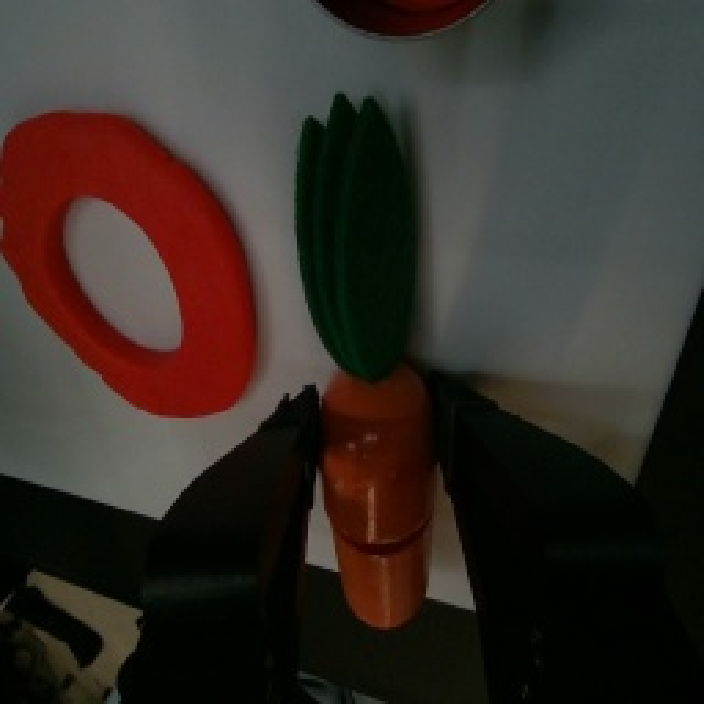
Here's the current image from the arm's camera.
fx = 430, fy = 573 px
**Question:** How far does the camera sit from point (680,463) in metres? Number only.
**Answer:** 0.122

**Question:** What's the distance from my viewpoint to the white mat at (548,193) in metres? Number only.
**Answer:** 0.104

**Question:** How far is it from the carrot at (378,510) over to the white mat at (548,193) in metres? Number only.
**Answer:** 0.078

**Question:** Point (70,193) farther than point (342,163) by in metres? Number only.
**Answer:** 0.046

